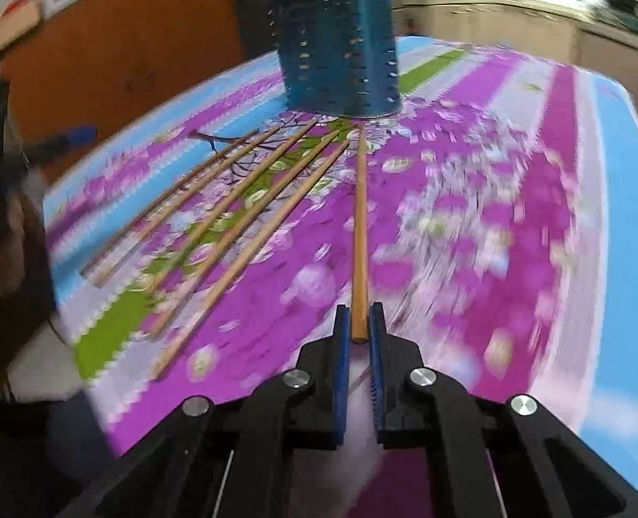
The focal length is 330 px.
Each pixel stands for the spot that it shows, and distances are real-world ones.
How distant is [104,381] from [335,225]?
0.174 m

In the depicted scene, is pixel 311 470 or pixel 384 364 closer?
pixel 384 364

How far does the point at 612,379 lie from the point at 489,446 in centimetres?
9.4

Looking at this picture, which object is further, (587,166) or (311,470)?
(587,166)

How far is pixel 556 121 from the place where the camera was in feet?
0.791

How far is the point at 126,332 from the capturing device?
0.567 ft

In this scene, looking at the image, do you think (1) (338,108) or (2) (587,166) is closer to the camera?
(2) (587,166)

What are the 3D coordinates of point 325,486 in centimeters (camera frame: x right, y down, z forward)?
(-0.1, 8.8, 10.3)

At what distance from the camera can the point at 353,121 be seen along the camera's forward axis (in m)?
0.291

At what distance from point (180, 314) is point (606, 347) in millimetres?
225

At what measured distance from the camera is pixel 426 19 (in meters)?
1.318

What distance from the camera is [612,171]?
0.583ft

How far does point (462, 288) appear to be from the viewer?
14.8 cm

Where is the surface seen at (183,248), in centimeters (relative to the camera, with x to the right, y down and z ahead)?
(-9.5, -0.6, 21.3)

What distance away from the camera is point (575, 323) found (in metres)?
0.117

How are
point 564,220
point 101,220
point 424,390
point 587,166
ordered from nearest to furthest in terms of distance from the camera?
point 424,390
point 564,220
point 587,166
point 101,220

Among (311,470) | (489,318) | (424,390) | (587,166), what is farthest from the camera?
(587,166)

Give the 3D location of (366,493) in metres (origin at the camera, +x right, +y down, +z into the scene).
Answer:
(0.014, 0.089, 0.098)

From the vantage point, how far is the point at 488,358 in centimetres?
12.1

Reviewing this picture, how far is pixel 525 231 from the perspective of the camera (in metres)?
0.161

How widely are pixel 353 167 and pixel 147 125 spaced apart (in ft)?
1.364

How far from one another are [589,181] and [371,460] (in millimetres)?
239

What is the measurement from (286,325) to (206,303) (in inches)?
2.00
